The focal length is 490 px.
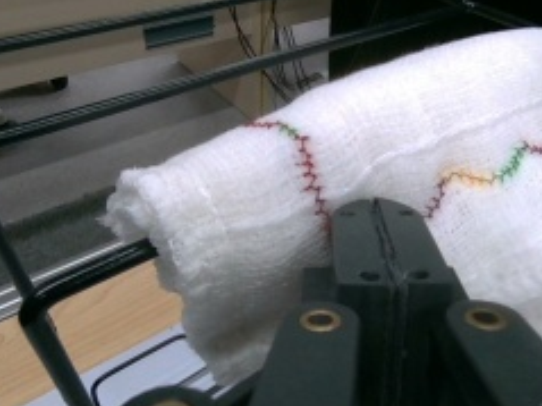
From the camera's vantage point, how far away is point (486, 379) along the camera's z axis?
2.12 inches

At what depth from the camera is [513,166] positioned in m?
0.115

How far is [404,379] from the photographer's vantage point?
0.077m

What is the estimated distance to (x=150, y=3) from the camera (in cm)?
134.0

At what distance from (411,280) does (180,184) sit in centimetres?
4.5

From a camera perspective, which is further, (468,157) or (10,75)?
(10,75)

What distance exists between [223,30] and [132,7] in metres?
0.280

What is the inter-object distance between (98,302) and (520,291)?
39.4 centimetres

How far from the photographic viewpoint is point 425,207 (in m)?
0.109

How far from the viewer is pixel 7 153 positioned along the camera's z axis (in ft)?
5.251

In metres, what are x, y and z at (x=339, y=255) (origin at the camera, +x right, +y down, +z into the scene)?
(0.012, 0.009, 0.084)

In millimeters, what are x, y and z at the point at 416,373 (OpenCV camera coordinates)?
(23, 27, 77)

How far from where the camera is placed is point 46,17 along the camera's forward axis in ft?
4.008

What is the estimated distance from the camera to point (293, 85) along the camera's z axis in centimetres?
177.8

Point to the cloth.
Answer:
(429, 180)

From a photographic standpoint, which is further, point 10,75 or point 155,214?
point 10,75

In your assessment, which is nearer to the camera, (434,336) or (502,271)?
(434,336)

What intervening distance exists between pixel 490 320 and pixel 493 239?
4.4cm
